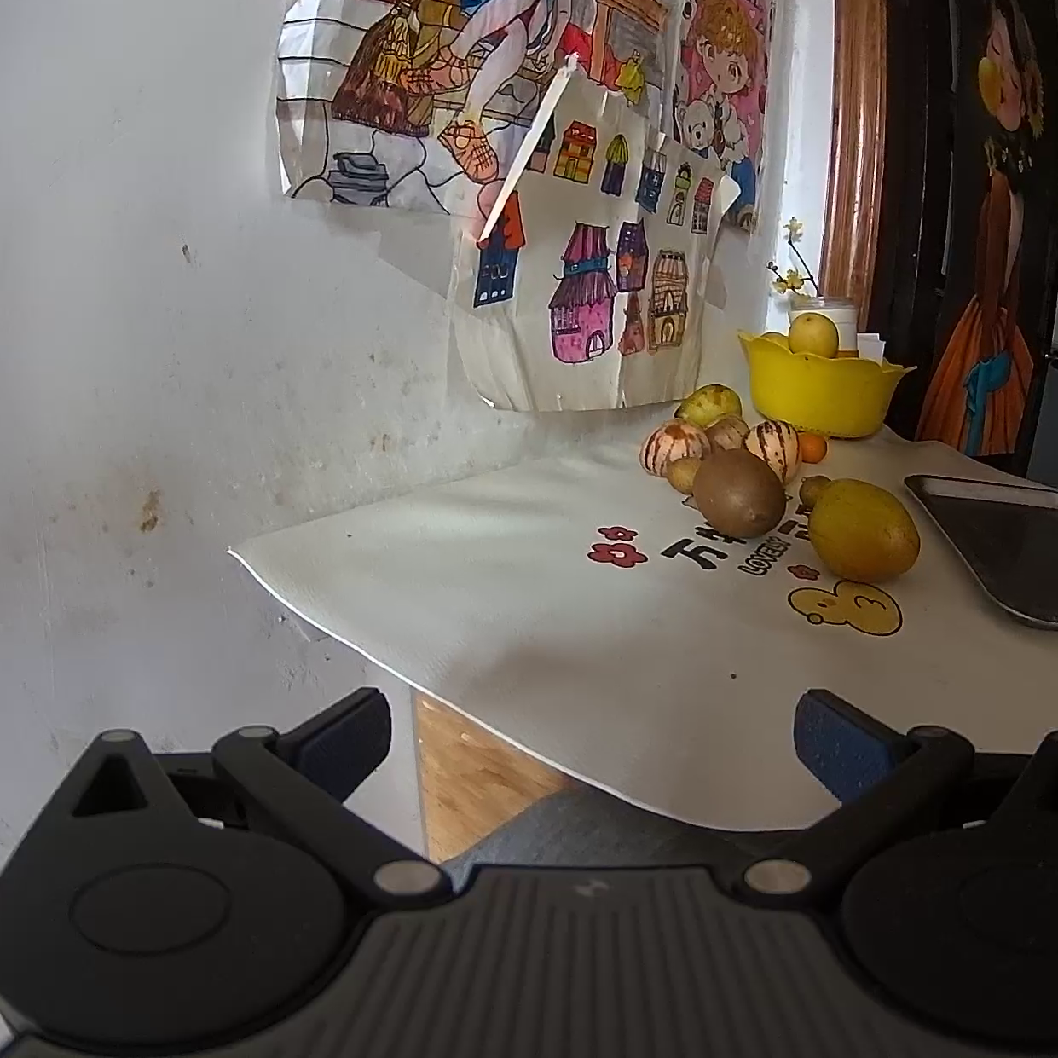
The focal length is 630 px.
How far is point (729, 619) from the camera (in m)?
0.283
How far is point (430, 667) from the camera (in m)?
0.226
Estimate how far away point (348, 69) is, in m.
0.241
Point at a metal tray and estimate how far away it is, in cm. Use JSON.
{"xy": [1053, 563], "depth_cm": 38.9}
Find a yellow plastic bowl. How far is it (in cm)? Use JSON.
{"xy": [840, 397], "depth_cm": 64.6}
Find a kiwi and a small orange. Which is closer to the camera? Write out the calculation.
Kiwi: at (740, 498), depth: about 36.2 cm
Small orange: at (821, 452), depth: about 58.1 cm
Compare the depths: 36.2 < 58.1
Answer: kiwi
